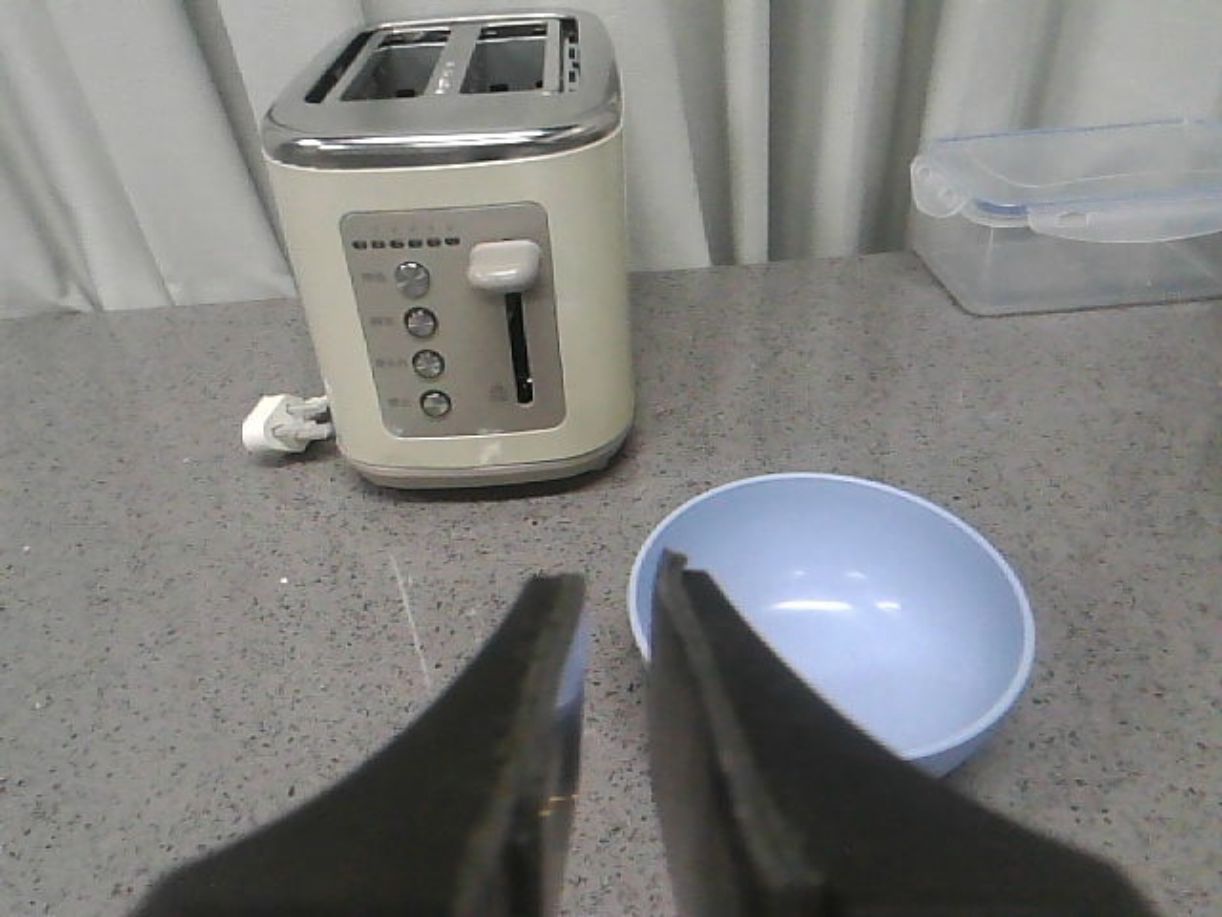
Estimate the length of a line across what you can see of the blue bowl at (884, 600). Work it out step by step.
Actual span ≈ 13.4 cm
Edge pixels: (657, 527), (1029, 677)
Apparent span = sqrt((1029 - 657)^2 + (677 - 527)^2) = 401 px
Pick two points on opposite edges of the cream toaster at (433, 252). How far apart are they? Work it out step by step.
Actual span ≈ 14.1 cm
Edge pixels: (290, 263), (623, 239)
Apparent span = sqrt((623 - 290)^2 + (263 - 239)^2) = 334 px
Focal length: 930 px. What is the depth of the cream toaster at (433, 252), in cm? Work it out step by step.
Depth = focal length * actual span / apparent span = 930 * 14.1 / 334 = 39.3 cm
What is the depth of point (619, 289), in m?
0.423
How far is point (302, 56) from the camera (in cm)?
57.9
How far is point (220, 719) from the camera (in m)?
0.362
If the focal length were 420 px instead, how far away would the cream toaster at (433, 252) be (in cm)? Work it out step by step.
Depth = focal length * actual span / apparent span = 420 * 14.1 / 334 = 17.7 cm
